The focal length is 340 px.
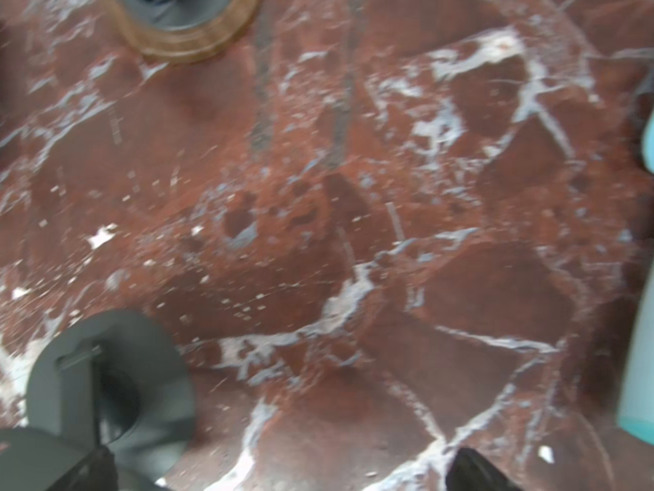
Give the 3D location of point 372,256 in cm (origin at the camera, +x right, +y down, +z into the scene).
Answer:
(2.2, 0.6, 18.0)

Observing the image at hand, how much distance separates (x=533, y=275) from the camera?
0.187 metres

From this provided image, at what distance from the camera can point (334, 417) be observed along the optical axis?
6.40 inches

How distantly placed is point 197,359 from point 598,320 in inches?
7.88

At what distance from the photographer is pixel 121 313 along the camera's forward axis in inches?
6.29

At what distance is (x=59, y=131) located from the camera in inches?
6.84

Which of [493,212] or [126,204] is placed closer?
[126,204]

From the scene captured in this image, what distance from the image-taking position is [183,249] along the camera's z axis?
0.169 metres

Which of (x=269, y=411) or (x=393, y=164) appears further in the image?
(x=393, y=164)

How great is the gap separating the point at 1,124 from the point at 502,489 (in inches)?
10.49

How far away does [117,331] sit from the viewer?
15.8 cm

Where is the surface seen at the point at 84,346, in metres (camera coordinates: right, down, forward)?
(-0.124, 0.048, 0.154)

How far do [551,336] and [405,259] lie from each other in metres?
0.078

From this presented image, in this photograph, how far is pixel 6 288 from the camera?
155mm

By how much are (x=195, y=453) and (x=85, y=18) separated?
0.770 feet

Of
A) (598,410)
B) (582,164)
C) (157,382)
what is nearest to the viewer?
(157,382)

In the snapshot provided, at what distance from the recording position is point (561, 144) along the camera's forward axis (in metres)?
0.202

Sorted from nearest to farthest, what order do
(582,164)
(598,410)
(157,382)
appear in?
(157,382) → (598,410) → (582,164)

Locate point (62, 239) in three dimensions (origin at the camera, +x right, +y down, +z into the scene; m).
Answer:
(-0.142, -0.003, 0.163)

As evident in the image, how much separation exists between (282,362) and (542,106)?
18.8cm

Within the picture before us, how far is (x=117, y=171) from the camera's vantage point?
173 mm

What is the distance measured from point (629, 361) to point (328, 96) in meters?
0.186
